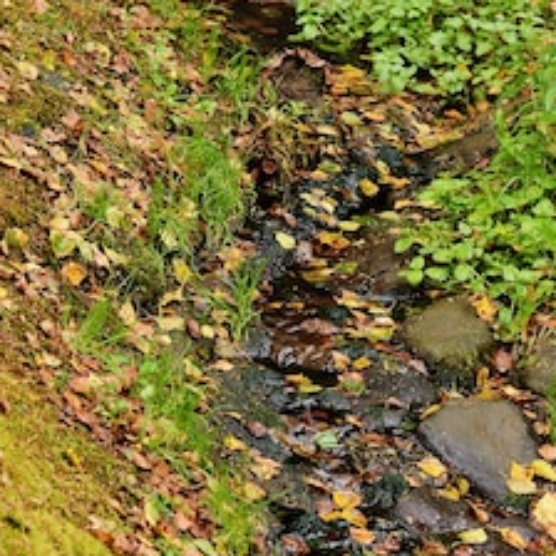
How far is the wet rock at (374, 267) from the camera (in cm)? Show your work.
Opposite edges: (377, 231), (377, 295)
Actual span ≈ 30.8 cm
Span in the image = 295 - 231 = 64 px
Focal length ≈ 1430 px
Depth = focal length · actual span / span in the image = 1430 · 30.8 / 64 = 688.2 cm
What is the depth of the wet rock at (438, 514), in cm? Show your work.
Opposite edges: (398, 496), (467, 529)
Actual span ≈ 30.5 cm
Span in the image = √((467 - 398)² + (529 - 496)²) = 76 px
Depth = focal length · actual span / span in the image = 1430 · 30.5 / 76 = 573.9 cm
